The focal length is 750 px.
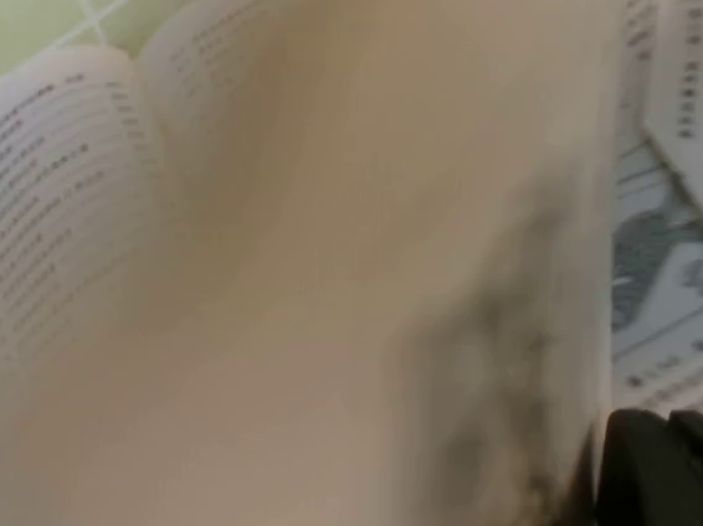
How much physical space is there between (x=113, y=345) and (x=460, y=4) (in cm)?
13.1

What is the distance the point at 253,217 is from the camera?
0.691 feet

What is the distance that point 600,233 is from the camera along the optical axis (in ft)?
0.547

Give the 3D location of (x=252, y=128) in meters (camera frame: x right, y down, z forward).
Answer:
(-0.028, -0.038, 0.214)

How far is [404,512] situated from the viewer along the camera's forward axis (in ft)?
0.529

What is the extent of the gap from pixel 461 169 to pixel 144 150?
0.307 feet

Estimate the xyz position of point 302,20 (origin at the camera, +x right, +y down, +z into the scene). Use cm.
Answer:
(-1.4, -7.1, 22.1)

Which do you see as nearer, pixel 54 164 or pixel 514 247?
pixel 514 247

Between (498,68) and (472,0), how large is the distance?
0.025m

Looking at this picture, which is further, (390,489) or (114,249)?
(114,249)

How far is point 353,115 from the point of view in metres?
0.202

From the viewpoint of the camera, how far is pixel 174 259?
208 millimetres

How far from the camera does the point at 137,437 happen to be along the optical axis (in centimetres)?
19.5

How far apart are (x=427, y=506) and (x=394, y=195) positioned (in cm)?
7.9

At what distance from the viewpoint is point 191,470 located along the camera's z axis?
0.607 ft

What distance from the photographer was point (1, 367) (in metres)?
0.208

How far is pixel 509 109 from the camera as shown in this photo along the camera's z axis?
0.605 ft

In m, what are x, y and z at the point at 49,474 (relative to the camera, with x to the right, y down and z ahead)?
(-0.077, 0.054, 0.193)

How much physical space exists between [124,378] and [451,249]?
0.309 feet

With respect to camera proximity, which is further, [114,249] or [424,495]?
[114,249]

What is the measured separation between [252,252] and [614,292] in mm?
96
